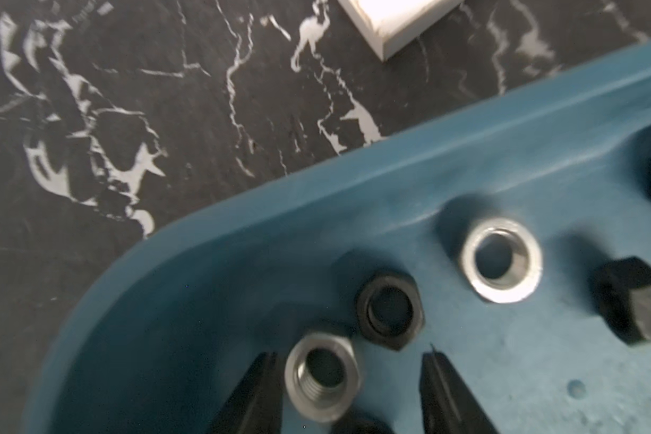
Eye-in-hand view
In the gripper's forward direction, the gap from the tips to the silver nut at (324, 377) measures 1.5 centimetres.
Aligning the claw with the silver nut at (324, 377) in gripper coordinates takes 1.0 centimetres left and 2.5 centimetres down.
